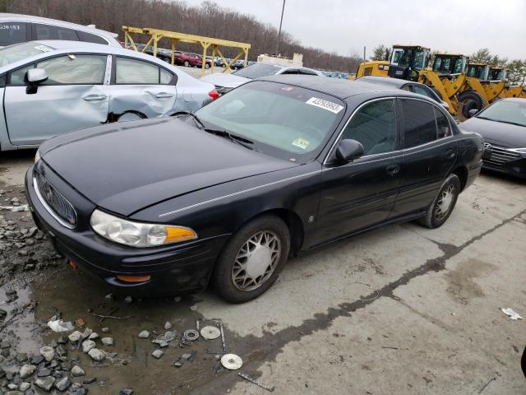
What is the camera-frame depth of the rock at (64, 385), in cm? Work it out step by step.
Opposite edges: (55, 384), (71, 384)
Real size across the view: about 8.4 cm
Size in the image = 71 - 55 = 16 px
Focal length: about 420 px
Depth = focal length * real size / size in the image = 420 * 8.4 / 16 = 220.5 cm
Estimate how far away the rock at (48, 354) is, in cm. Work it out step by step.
Opposite edges: (48, 345), (48, 361)
Real size across the view: about 9.2 cm
Size in the image = 361 - 345 = 16 px
Depth = focal length * real size / size in the image = 420 * 9.2 / 16 = 241.5 cm
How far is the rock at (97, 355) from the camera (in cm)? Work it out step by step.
Opposite edges: (87, 354), (105, 354)
Real size across the view: about 10.6 cm
Size in the image = 105 - 87 = 18 px
Depth = focal length * real size / size in the image = 420 * 10.6 / 18 = 247.3 cm
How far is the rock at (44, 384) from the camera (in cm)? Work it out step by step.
Opposite edges: (33, 383), (54, 383)
Real size across the view: about 11.2 cm
Size in the image = 54 - 33 = 21 px
Depth = focal length * real size / size in the image = 420 * 11.2 / 21 = 224.0 cm
